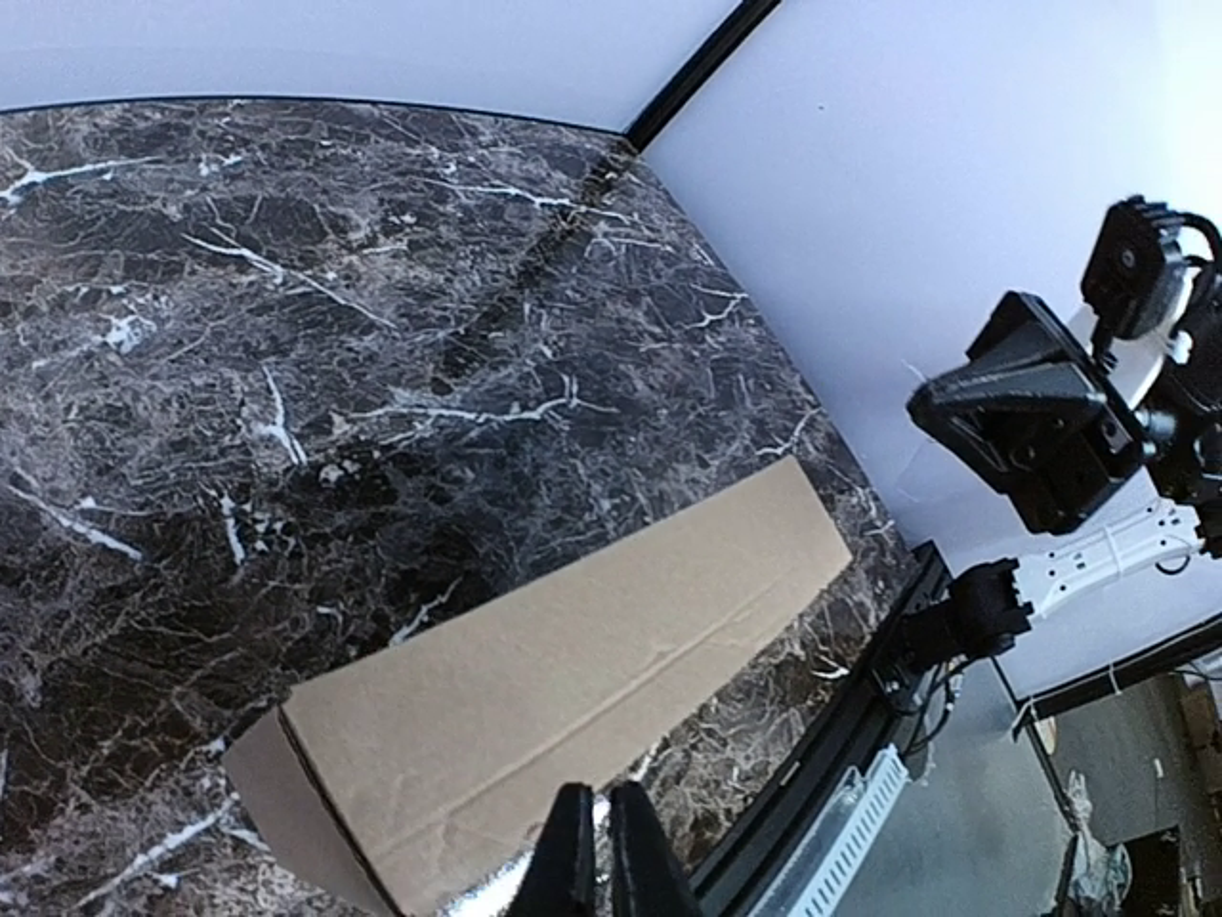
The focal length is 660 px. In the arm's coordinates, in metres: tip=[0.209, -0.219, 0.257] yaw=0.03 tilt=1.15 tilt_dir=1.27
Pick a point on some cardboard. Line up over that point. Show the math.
Cardboard: pixel (413, 765)
Going straight down, the gripper lands at: (442, 825)
Gap right in the image ~ -0.009 m
Gap up in the image ~ 0.014 m
Image right, in the arm's axes = (cos(yaw), sin(yaw)) = (cos(0.03), sin(0.03)) = (1.000, 0.030)
Image up, in the arm's axes = (-sin(yaw), cos(yaw)) = (-0.030, 1.000)
Move = gap right * image right + gap up * image up = -0.009 * (1.000, 0.030) + 0.014 * (-0.030, 1.000) = (-0.009, 0.014) m
Goal = tip + move = (0.209, -0.219) + (-0.009, 0.014) = (0.200, -0.205) m
Length of the move = sqrt((-0.009)**2 + 0.014**2) = 0.017 m
Lined up to begin with (within 0.02 m)? 0.017 < 0.02, so yes
